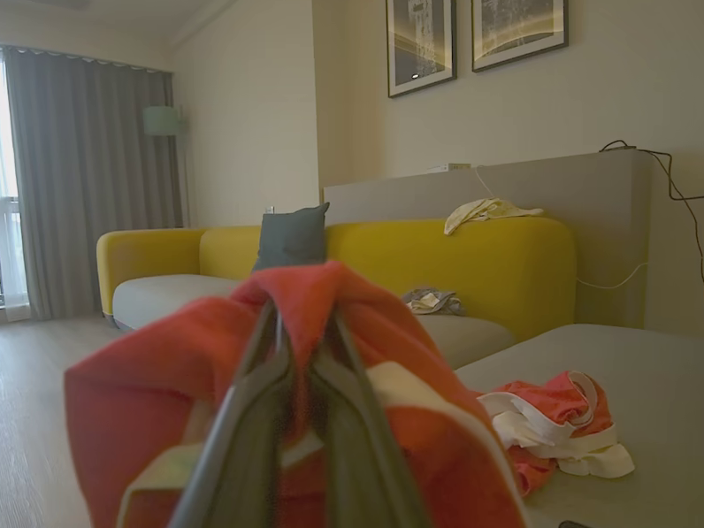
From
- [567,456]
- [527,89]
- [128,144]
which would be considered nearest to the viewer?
[567,456]

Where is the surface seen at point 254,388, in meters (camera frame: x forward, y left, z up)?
(0.076, 0.018, -0.022)

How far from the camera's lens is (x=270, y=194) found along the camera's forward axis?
2.784 m

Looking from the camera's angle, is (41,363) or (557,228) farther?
(41,363)

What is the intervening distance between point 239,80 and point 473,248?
7.284 ft

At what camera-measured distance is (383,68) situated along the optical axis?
2.355 metres

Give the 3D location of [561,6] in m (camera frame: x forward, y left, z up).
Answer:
(1.710, -0.813, 1.006)

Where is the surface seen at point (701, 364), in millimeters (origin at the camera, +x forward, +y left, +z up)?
(895, -688, -199)

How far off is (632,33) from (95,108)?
11.209ft

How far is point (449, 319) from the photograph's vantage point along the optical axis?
50.25 inches

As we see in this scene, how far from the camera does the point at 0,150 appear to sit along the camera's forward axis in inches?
110.12

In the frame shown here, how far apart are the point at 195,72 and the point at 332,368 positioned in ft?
12.298

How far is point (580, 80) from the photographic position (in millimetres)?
1725

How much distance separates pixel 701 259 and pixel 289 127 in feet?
6.668

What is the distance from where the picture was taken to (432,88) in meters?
2.173

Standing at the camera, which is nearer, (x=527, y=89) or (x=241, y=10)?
(x=527, y=89)

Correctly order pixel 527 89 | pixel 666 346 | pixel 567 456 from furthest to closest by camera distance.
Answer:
pixel 527 89 > pixel 666 346 > pixel 567 456

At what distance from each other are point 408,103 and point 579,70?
82.1 centimetres

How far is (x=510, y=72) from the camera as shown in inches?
75.05

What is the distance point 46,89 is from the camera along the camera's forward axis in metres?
2.923

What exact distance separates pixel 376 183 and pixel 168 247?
1.521 metres

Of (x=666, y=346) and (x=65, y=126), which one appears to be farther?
(x=65, y=126)

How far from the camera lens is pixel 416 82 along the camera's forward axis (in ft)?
7.240
